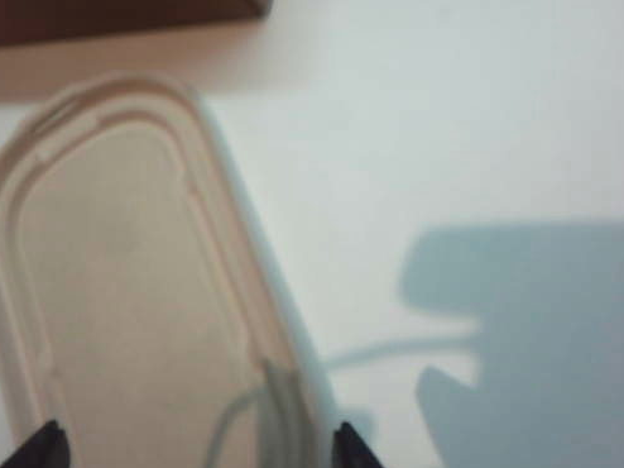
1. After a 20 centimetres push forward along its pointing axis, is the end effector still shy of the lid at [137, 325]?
No
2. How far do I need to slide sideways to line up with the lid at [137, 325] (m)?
Lining my fingers up with the lid at [137, 325] takes a sideways move of 0.038 metres left.
